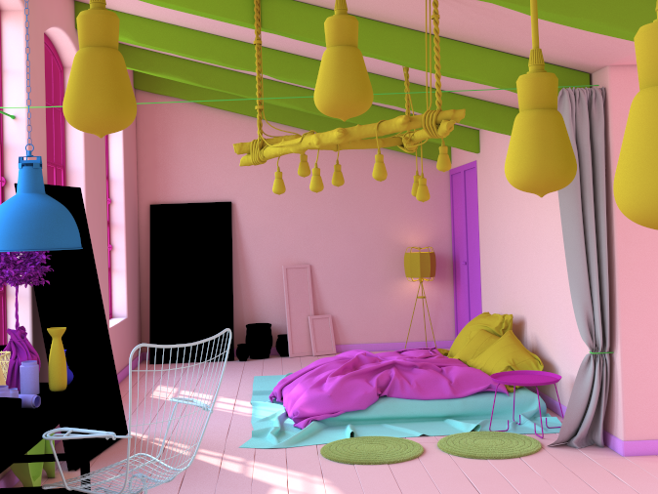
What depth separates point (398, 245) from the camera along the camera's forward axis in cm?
1249

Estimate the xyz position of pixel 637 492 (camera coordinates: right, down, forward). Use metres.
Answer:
(2.00, 1.59, 5.69)

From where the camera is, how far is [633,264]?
654 cm

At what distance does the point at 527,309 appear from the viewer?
8.90 metres

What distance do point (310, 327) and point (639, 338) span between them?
625 cm

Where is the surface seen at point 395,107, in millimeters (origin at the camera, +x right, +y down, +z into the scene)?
(811, -1687, 10435)

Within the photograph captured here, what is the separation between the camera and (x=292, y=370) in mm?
11006

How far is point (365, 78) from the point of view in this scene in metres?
1.44

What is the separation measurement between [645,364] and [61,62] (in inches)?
245

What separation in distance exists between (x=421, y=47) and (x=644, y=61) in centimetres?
621

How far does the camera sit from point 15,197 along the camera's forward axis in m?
4.57

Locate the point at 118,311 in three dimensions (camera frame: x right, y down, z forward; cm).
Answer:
(-272, 84, 1124)

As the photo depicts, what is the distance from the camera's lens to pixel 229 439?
7.44 meters

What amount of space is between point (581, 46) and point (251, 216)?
6921 mm

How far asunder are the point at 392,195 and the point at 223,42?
4.52m

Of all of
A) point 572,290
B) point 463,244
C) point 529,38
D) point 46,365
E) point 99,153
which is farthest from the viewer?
point 463,244

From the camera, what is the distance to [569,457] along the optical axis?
657 cm

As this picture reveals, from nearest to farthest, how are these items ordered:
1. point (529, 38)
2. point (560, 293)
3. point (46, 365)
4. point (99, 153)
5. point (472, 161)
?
point (529, 38), point (46, 365), point (560, 293), point (99, 153), point (472, 161)

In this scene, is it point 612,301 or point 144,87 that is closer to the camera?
point 612,301

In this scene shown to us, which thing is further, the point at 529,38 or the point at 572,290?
the point at 572,290

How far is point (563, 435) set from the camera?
22.4 ft

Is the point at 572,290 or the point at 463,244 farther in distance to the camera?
the point at 463,244

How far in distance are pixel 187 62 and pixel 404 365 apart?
4.68 meters
